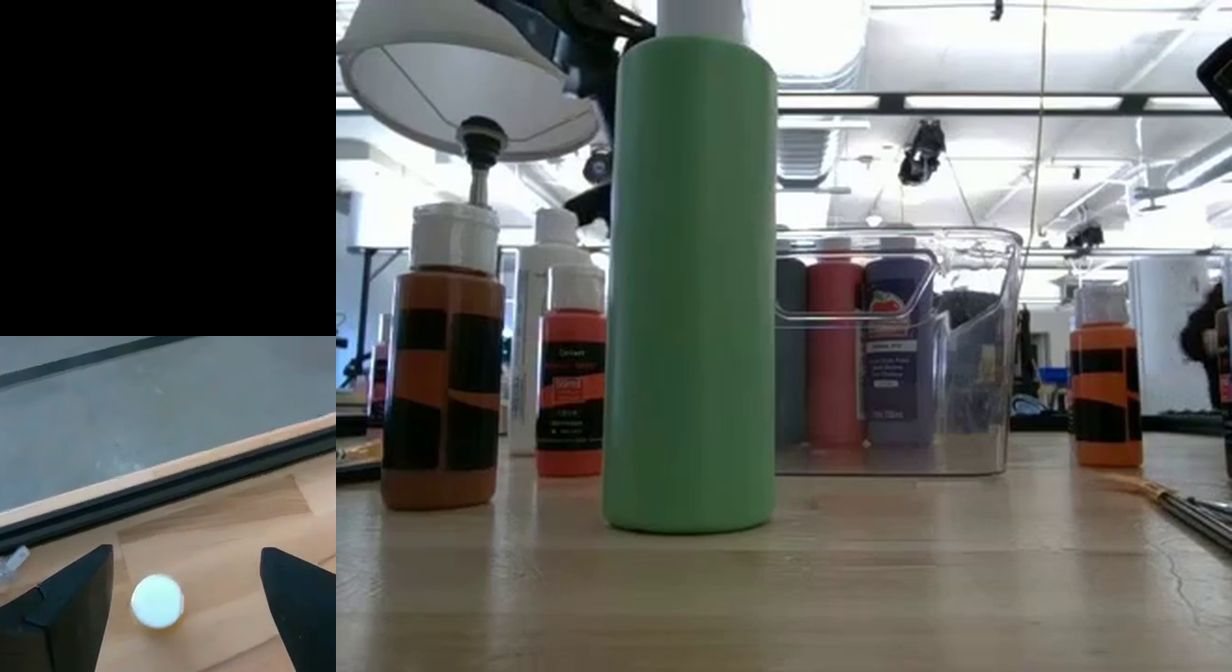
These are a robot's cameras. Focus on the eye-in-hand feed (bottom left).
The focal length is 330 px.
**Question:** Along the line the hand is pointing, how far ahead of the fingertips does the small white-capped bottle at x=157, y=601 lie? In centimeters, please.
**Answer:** 4.5

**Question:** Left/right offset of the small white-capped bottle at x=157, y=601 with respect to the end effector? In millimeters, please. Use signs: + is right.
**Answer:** -10

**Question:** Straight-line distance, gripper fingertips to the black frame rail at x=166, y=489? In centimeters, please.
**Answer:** 17.9

